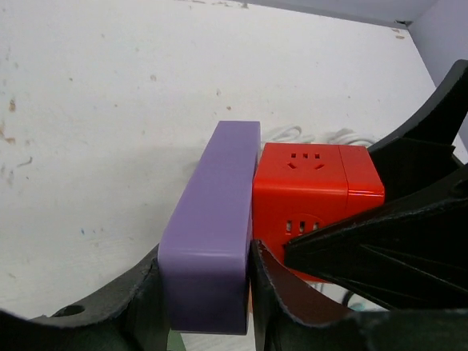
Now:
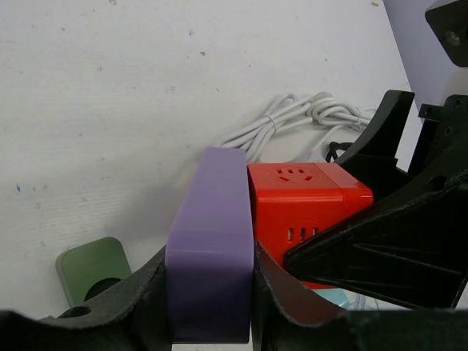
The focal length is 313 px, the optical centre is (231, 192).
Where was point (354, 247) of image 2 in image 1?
moved
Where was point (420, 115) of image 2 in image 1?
moved
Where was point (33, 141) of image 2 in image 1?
[93, 194]
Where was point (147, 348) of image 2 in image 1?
on the gripper
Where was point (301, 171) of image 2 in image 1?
moved
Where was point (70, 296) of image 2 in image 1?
hidden
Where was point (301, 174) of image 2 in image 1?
moved
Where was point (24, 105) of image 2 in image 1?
[87, 167]
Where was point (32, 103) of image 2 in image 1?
[93, 165]
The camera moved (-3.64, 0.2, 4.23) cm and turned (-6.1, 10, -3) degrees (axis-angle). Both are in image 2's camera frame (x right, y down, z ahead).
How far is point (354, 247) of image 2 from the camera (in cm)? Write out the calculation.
Match in image 1: it moved, so can't triangulate
Depth by eye ≈ 15.1 cm
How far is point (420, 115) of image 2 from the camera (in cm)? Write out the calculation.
Match in image 1: it moved, so can't triangulate
Depth by eye ≈ 19.7 cm
